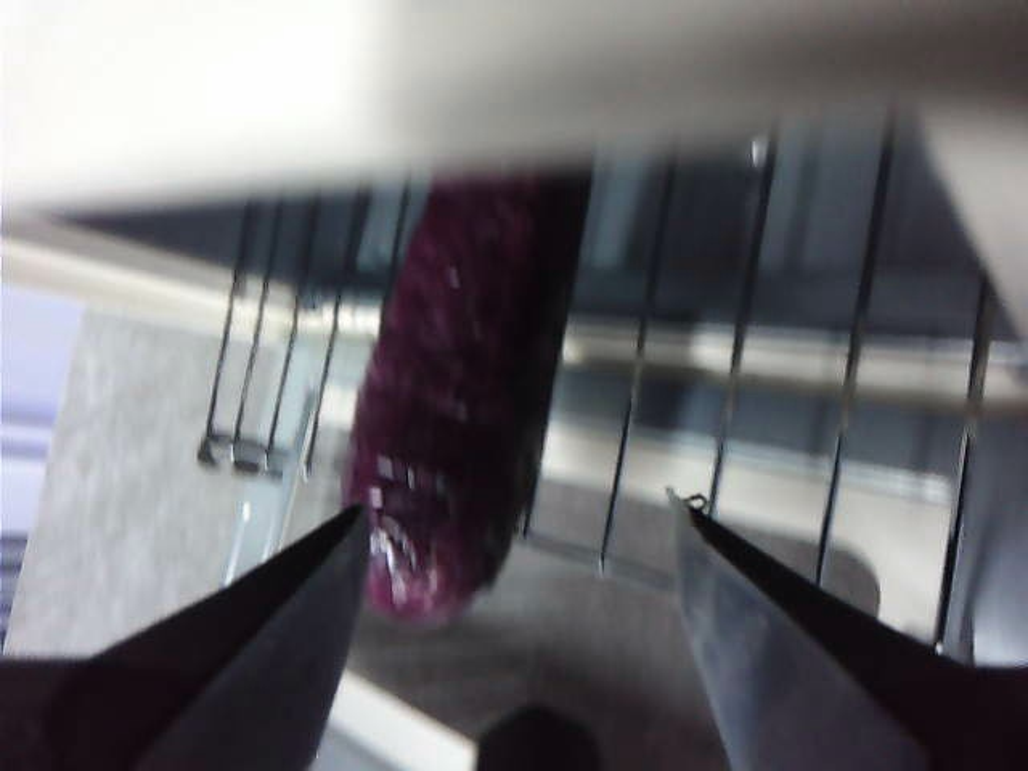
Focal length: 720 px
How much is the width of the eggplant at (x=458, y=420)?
4.3 centimetres

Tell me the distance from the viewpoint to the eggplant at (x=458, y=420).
15.5 centimetres

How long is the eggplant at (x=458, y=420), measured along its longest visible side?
9.8 centimetres

